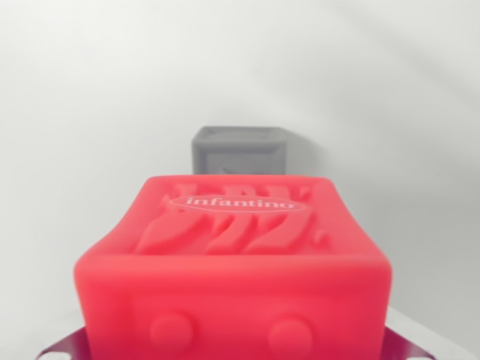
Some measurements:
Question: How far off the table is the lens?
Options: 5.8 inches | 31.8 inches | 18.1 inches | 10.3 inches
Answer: 10.3 inches

